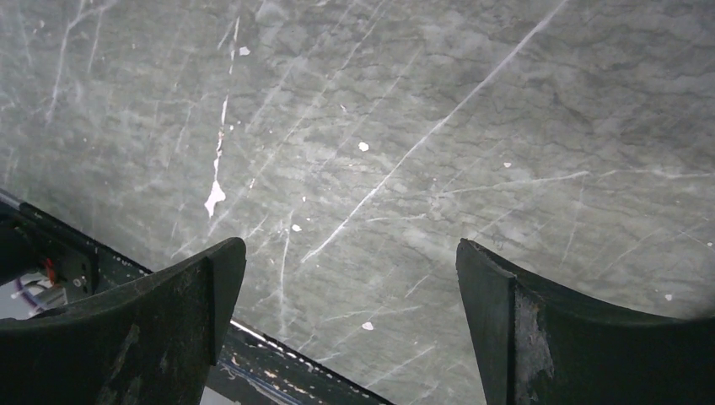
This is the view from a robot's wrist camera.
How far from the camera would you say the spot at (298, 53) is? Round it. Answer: approx. 25 centimetres
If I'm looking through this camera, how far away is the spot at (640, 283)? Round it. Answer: approx. 24 centimetres
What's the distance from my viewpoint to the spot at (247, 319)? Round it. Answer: approx. 37 centimetres
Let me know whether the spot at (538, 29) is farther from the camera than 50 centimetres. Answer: no
